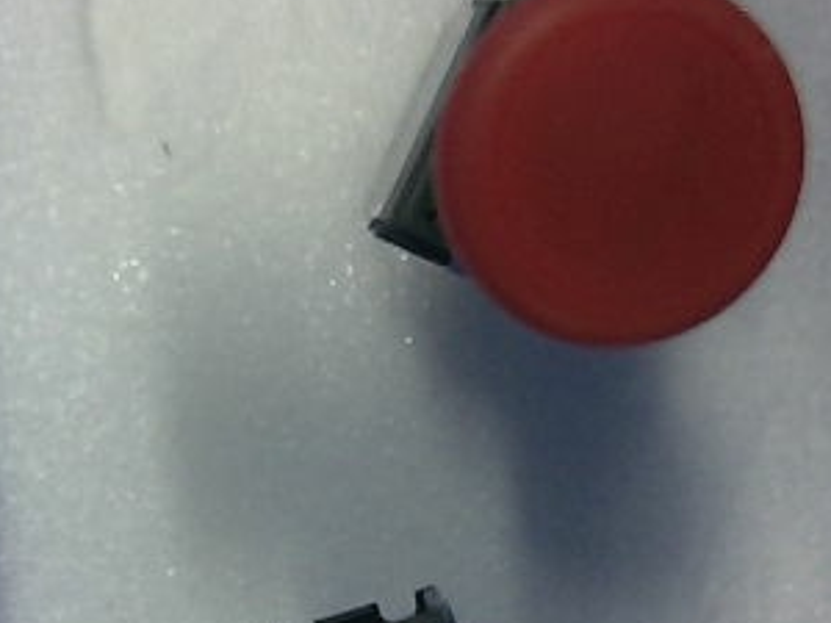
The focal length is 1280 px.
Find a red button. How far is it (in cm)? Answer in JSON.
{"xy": [619, 128], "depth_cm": 12.8}
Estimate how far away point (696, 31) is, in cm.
12.7
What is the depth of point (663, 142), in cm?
12.9
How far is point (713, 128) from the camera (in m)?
0.129
